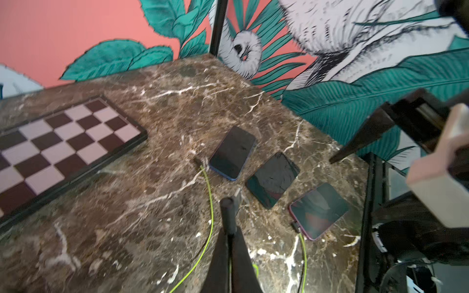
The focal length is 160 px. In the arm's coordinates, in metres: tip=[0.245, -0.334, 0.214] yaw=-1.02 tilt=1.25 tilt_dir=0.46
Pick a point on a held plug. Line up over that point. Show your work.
Held plug: pixel (227, 210)
Where the gripper would land: (192, 280)
Offset right in the picture ≈ -0.008 m, after correcting for the viewing angle (in raw pixels, the point is right of the landing spot)
Offset up in the picture ≈ 0.004 m
Picture right, in the arm's axes = (cos(yaw), sin(yaw)) = (cos(-1.02), sin(-1.02)) = (0.523, -0.852)
Picture up, in the arm's axes = (-sin(yaw), cos(yaw)) = (0.852, 0.523)
Move = offset right × picture right + offset up × picture up = -0.008 × (0.523, -0.852) + 0.004 × (0.852, 0.523) = (-0.001, 0.009) m
Goal = tip + move = (0.245, -0.334) + (-0.001, 0.009) = (0.244, -0.325) m
Length of the move = √((-0.001)² + 0.009²) = 0.009 m
Lined up to begin with (within 0.02 m)? 0.009 < 0.02, so yes
